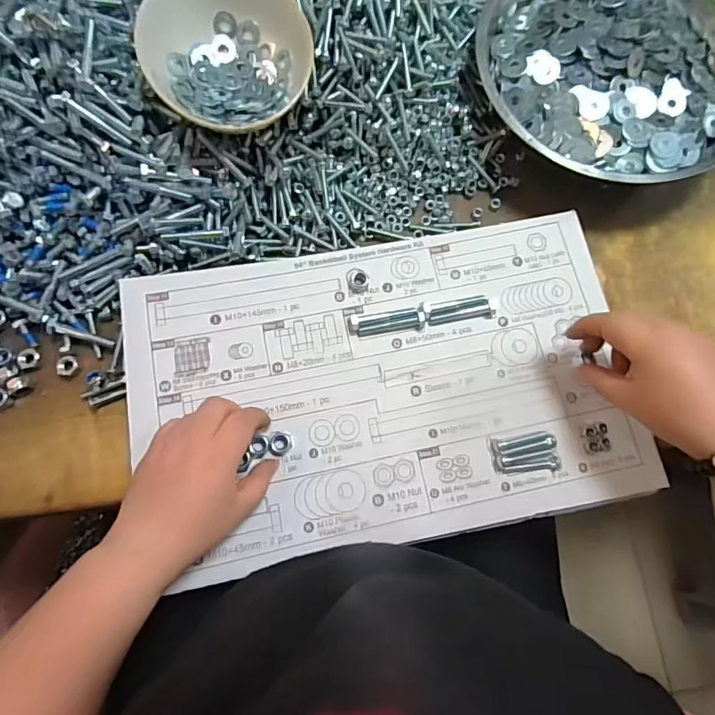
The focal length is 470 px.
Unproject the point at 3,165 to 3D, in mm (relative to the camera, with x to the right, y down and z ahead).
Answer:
(-275, -149, 365)

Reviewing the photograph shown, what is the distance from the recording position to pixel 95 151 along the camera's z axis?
0.38 meters

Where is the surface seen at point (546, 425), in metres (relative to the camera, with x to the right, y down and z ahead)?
(0.150, 0.054, 0.374)

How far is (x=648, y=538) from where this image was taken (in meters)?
1.05

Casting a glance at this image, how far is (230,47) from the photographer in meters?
0.41

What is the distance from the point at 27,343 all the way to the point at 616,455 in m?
0.48

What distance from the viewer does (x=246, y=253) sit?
409 millimetres

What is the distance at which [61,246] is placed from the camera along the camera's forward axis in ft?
1.28

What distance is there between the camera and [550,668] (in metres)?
0.20

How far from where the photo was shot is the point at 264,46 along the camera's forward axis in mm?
413

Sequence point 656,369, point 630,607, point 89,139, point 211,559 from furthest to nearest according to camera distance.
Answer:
point 630,607 → point 89,139 → point 211,559 → point 656,369

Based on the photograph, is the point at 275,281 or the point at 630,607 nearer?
the point at 275,281

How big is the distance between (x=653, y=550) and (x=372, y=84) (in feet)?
3.70

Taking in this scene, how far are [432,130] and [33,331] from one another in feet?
1.26

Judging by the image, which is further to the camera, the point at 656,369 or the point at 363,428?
the point at 363,428

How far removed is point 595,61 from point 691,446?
346 millimetres

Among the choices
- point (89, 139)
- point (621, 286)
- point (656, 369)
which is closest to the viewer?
point (656, 369)

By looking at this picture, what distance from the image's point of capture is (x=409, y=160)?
16.92 inches

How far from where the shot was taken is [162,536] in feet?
0.93

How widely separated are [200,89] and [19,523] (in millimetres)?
876

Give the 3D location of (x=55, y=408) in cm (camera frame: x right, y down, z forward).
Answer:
(-24.3, 4.1, 38.2)

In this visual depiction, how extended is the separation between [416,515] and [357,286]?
0.19m

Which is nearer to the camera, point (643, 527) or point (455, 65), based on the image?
point (455, 65)
